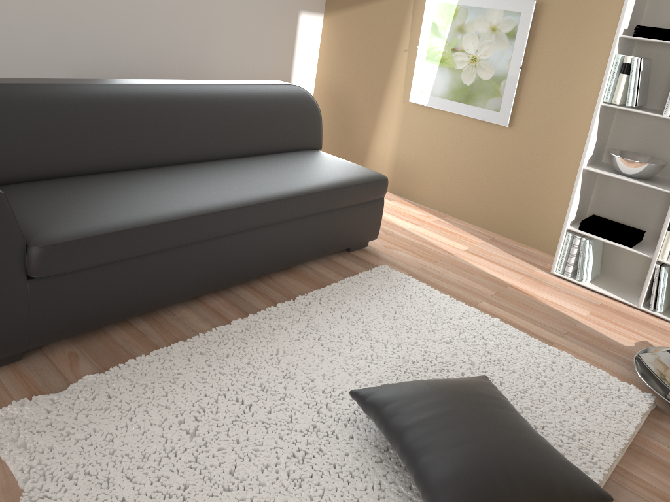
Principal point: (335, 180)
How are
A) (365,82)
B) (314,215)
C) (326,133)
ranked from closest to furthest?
(314,215), (365,82), (326,133)

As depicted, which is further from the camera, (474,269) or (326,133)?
(326,133)

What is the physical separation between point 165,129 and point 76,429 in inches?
59.7

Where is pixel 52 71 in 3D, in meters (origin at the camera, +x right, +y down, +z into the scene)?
(-1.65, -0.63, 3.35)

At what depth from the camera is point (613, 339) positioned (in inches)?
110

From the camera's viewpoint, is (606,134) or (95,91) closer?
(95,91)

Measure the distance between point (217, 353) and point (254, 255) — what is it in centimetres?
60

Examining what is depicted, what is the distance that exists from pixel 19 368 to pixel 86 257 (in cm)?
44

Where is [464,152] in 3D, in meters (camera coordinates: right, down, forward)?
(0.93, -0.19, 4.11)

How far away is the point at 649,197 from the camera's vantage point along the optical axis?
3.34 meters

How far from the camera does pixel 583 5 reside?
3.46 meters

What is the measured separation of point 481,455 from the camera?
160 centimetres

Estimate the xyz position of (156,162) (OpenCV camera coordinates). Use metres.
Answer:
(-0.87, -0.08, 2.80)

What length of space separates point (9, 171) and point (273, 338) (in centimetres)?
126

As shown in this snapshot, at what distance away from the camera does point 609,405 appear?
221 cm

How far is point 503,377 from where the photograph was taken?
2.30 meters

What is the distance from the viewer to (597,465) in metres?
1.89

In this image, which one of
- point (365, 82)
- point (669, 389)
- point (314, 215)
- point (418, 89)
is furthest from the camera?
point (365, 82)

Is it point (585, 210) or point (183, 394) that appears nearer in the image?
point (183, 394)

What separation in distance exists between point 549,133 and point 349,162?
52.3 inches

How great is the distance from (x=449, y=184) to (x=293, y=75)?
159 centimetres

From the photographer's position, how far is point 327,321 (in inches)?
99.1

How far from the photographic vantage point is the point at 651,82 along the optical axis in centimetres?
326
